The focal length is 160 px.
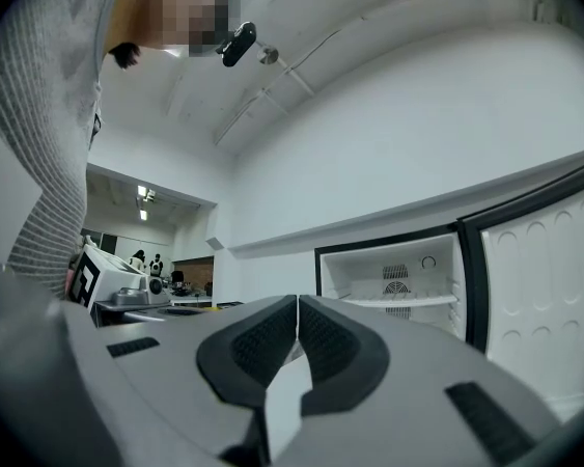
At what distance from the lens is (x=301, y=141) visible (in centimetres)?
150.5

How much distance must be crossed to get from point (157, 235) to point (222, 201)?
181.40 inches

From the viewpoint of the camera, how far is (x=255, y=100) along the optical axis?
5.046 feet

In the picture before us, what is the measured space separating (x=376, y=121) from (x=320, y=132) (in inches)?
21.97

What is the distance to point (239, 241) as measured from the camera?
2013 mm

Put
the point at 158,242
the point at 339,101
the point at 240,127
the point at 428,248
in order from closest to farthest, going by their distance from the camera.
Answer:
the point at 428,248 → the point at 339,101 → the point at 240,127 → the point at 158,242

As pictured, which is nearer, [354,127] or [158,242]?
[354,127]

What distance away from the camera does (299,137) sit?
5.045 feet

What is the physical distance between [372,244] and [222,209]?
2.342 meters

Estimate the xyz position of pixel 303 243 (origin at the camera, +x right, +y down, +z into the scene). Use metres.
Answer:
(0.105, 0.091, 1.432)

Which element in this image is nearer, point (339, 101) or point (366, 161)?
point (366, 161)

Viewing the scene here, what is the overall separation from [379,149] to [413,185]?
0.362m

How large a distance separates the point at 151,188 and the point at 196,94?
1.489 m

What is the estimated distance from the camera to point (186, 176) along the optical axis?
1969mm

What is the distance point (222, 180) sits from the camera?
7.855 ft

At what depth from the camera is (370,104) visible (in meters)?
0.987

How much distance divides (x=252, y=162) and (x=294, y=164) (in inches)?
37.62

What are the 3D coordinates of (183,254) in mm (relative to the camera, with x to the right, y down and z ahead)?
(-3287, 683, 4223)

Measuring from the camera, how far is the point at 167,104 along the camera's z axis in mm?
1527

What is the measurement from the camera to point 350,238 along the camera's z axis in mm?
1122

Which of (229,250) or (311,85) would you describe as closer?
(311,85)

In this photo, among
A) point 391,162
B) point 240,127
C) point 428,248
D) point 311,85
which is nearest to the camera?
point 428,248

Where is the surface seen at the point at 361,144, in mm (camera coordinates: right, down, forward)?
(531, -672, 1026)
